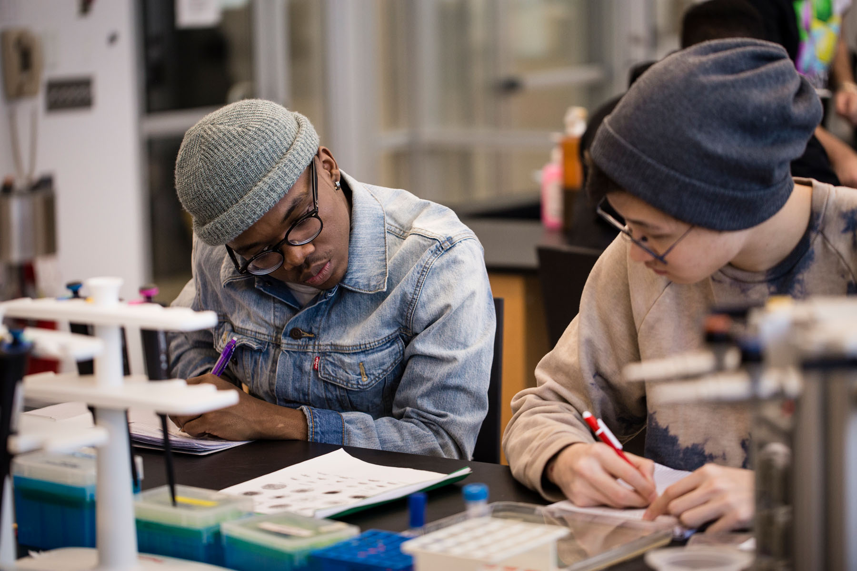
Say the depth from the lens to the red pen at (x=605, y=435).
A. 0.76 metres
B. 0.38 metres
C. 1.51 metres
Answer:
C
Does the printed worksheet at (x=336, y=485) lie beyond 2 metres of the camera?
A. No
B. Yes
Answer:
A
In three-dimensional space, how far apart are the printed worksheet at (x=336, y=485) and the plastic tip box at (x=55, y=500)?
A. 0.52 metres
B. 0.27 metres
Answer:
B
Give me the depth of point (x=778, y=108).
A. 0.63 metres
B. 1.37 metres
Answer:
B
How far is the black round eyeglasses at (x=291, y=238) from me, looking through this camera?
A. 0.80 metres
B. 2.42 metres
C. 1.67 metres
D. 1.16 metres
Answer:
C
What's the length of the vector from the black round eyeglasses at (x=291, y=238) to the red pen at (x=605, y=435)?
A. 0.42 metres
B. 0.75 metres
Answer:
A
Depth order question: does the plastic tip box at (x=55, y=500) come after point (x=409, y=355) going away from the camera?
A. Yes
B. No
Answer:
B
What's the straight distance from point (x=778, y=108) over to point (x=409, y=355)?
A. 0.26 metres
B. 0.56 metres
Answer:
B
